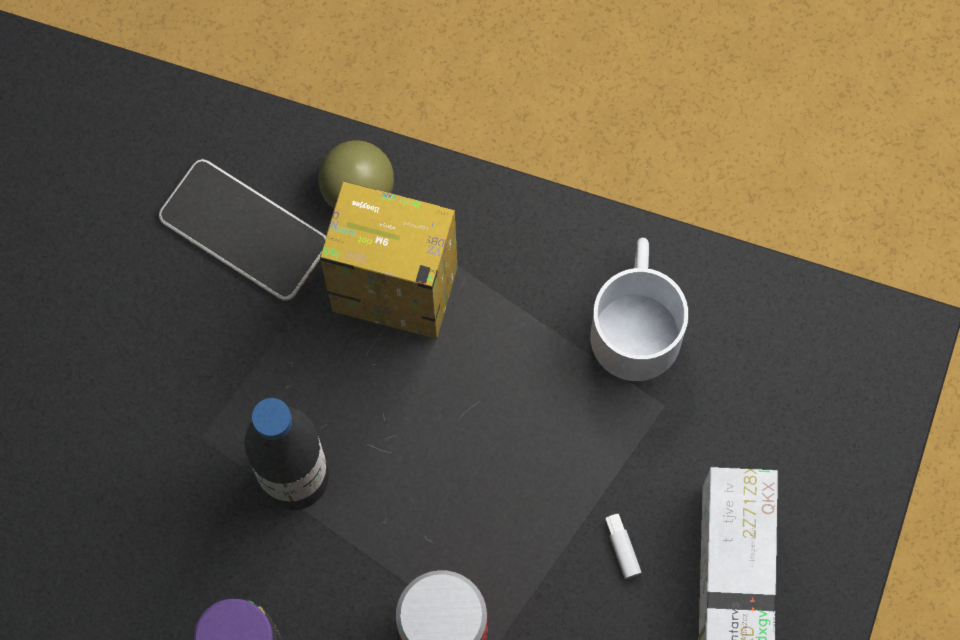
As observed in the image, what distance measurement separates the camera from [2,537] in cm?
215.0

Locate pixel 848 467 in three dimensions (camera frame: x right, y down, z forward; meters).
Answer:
(0.320, 0.128, 2.162)

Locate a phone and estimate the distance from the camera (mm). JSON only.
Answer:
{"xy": [243, 229], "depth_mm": 2213}

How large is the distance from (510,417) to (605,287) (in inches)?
5.82

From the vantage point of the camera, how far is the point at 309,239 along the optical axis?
7.251 feet

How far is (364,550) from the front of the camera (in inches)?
84.44

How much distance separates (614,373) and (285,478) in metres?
0.326

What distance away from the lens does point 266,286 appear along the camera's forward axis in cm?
219.9

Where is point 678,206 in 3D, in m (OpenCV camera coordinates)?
(0.256, -0.147, 3.214)

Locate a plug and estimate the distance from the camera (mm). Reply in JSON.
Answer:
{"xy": [623, 547], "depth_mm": 2132}

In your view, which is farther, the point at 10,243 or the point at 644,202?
the point at 644,202

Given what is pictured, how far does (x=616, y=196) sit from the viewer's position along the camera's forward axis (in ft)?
10.558

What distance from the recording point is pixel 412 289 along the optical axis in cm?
205.5

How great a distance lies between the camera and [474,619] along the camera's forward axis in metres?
2.018

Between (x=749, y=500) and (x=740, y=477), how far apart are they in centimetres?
2.1

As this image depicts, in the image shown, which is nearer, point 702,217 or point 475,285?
point 475,285

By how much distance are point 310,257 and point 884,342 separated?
1.680 feet

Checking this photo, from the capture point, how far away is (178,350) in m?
2.193

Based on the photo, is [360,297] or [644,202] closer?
[360,297]
